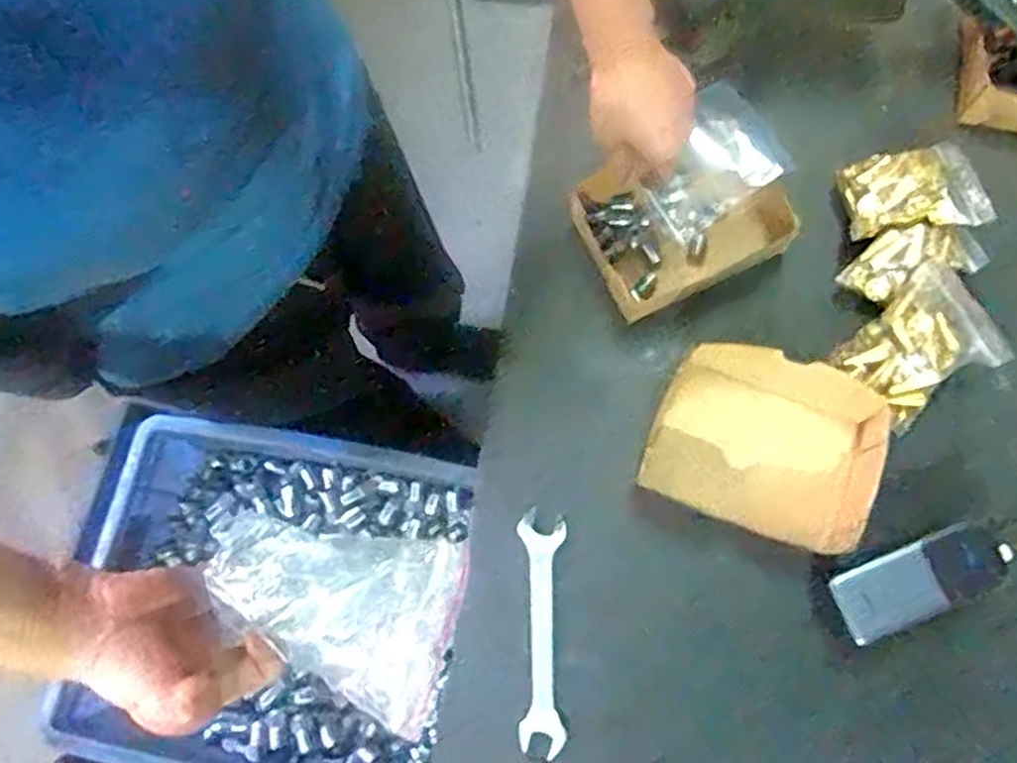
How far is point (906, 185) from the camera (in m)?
0.62
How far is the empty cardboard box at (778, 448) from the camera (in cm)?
59.5
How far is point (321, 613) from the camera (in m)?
0.38
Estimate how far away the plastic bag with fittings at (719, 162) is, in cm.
64.4
